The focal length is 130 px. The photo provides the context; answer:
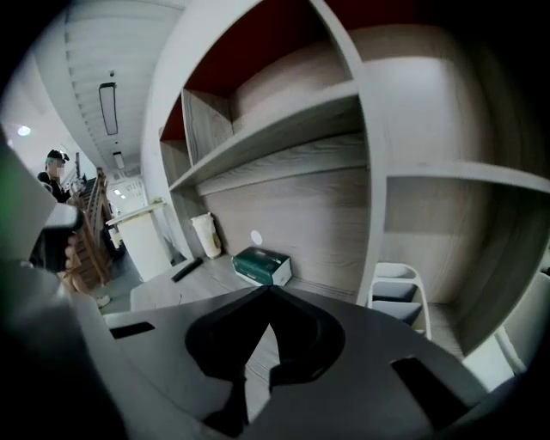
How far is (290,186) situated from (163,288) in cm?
56.8

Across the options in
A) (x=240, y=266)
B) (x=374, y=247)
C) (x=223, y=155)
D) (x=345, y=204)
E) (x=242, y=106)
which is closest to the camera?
(x=374, y=247)

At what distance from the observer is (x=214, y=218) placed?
54.3 centimetres

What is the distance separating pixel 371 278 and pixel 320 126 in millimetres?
185

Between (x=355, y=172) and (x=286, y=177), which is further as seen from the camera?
(x=286, y=177)

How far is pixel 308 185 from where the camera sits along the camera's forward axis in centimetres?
25.2

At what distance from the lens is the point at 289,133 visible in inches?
5.94

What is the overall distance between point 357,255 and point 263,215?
252 millimetres

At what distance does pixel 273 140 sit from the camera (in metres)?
0.169

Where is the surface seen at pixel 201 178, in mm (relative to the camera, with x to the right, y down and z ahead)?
(-235, -131, 370)

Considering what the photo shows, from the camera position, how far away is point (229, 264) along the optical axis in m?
0.493

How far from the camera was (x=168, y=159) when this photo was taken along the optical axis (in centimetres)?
41.8

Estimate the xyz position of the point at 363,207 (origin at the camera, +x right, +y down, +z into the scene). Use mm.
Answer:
(157, -22, 207)

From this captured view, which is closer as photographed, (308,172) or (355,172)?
(355,172)

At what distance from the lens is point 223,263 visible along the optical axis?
0.503m

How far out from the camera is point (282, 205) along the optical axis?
0.309 m

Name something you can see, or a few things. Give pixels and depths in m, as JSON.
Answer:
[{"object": "tissue pack", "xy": [263, 265], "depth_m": 0.325}]

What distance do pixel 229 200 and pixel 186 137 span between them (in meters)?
0.236
